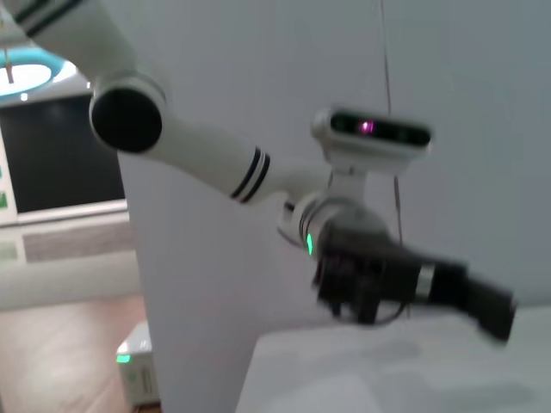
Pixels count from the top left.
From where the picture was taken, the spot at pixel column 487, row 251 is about 0.76 m away.
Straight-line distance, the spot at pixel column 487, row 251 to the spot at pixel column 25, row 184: 4.73 m.
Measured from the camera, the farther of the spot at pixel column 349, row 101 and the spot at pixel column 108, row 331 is the spot at pixel column 108, row 331.
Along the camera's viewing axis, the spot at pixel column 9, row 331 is 3.20 m out.
